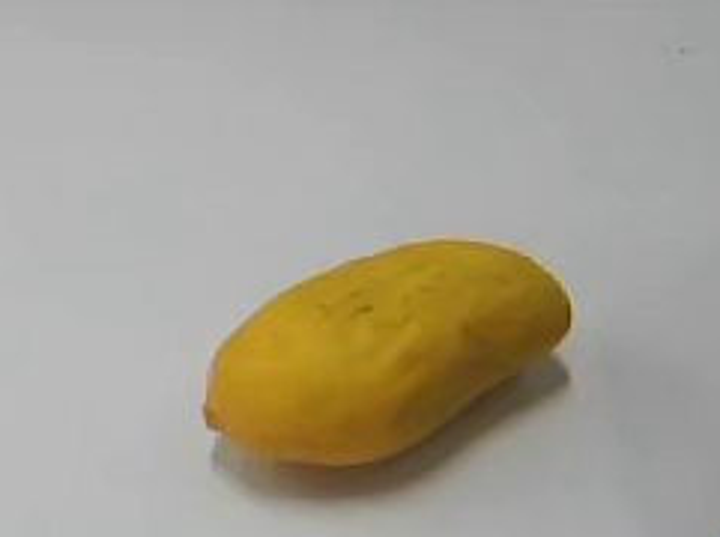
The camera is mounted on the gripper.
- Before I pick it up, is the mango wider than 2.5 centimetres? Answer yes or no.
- Yes.
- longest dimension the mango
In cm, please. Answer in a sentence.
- I make the mango about 11.9 centimetres.
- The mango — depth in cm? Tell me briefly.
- 43.8 centimetres.
